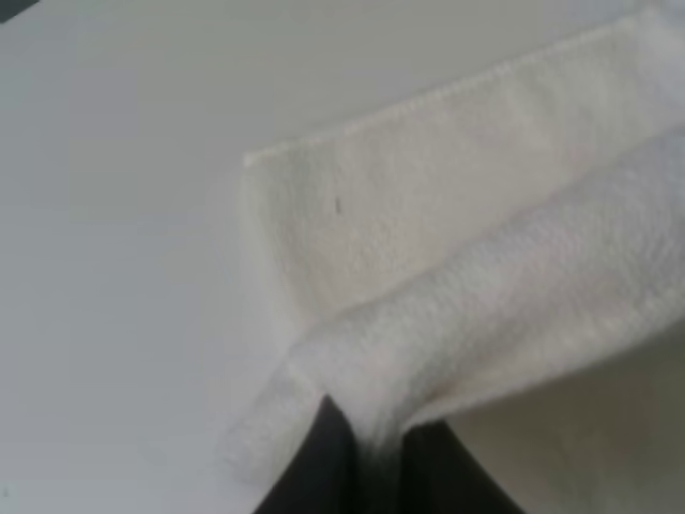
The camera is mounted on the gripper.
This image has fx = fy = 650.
The surface at (511, 486) lies at a distance from the surface at (680, 443) of about 5.4cm.
The surface at (303, 138) lies at a distance from the surface at (234, 448) of about 11.8cm.
The surface at (222, 424) lies at a distance from the surface at (112, 313) of about 6.0cm.
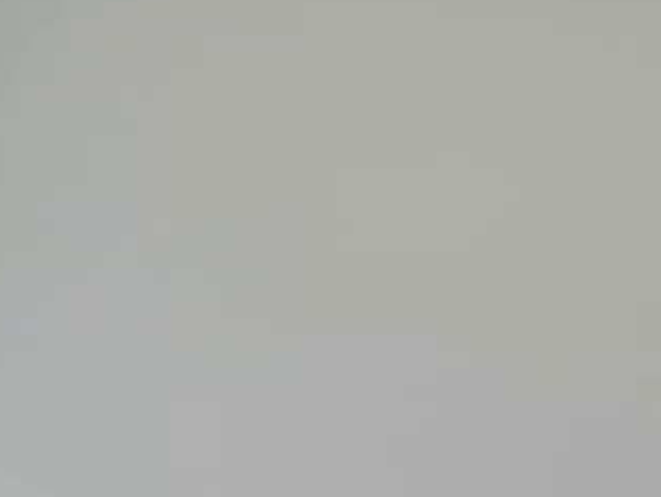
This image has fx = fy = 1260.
The surface at (319, 25) lies at a distance from the surface at (59, 111) of about 12.3cm.
The surface at (314, 491) lies at a distance from the surface at (265, 381) of about 5.1cm.
The surface at (267, 360) lies at a distance from the surface at (618, 132) of about 18.2cm.
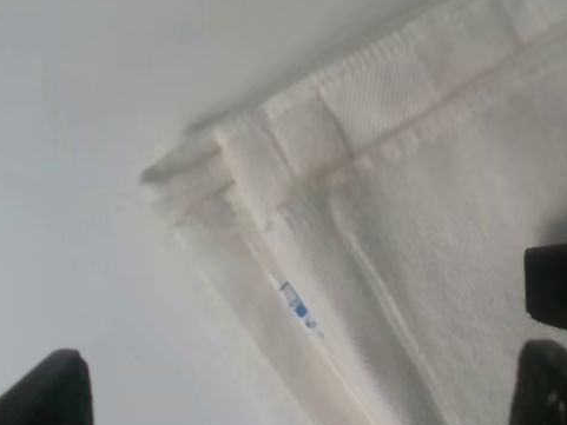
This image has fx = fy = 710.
The surface at (415, 299) lies at a distance from the surface at (26, 243) of about 12.9cm.
The surface at (361, 297) lies at a distance from the small label at (294, 307) of about 2.4cm.
The surface at (391, 277) lies at a distance from the surface at (259, 234) of about 4.4cm.
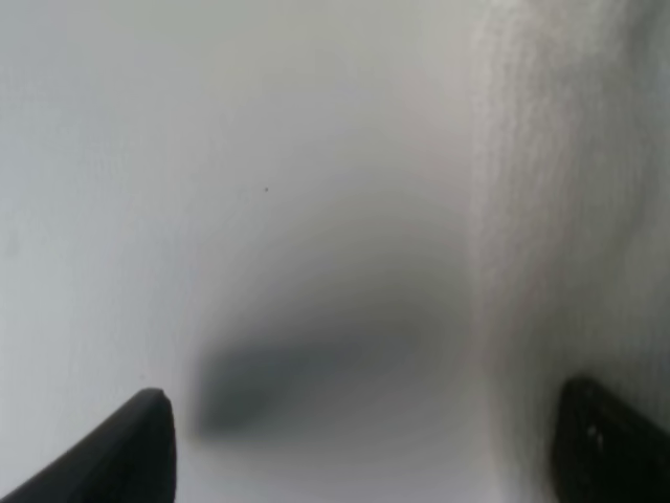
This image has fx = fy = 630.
The surface at (581, 444) lies at a distance from the towel at (571, 209) of about 3.7cm.
The surface at (318, 477) lies at a distance from the surface at (125, 174) of about 7.3cm.
The surface at (120, 478) lies at a distance from the surface at (43, 310) of about 5.7cm.
